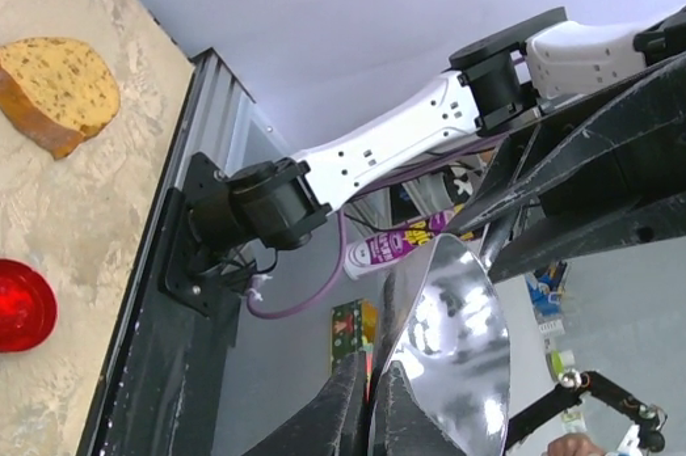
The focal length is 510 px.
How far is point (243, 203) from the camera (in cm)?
50.1
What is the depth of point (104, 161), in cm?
47.6
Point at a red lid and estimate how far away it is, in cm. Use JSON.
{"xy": [16, 311], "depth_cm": 35.7}
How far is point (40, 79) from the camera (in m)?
0.41
